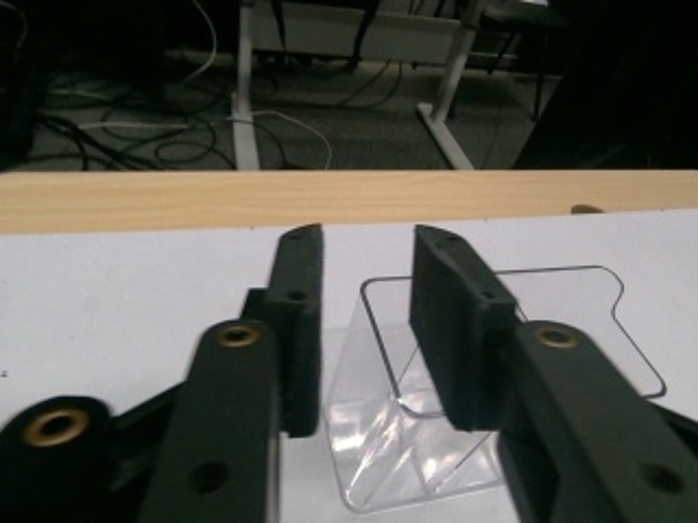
### Which has the larger distance to the camera, the spot at (583, 149) or the spot at (256, 212)?
(A) the spot at (256, 212)
(B) the spot at (583, 149)
(B) the spot at (583, 149)

### Camera-wise, the spot at (304, 149) or the spot at (166, 358), which is closer?
(A) the spot at (304, 149)
(B) the spot at (166, 358)
(B) the spot at (166, 358)

### Estimate the camera's range to the spot at (404, 116).
(A) 8.89 meters
(B) 19.12 meters
(C) 1.92 meters
(D) 4.13 meters
(C) 1.92 meters

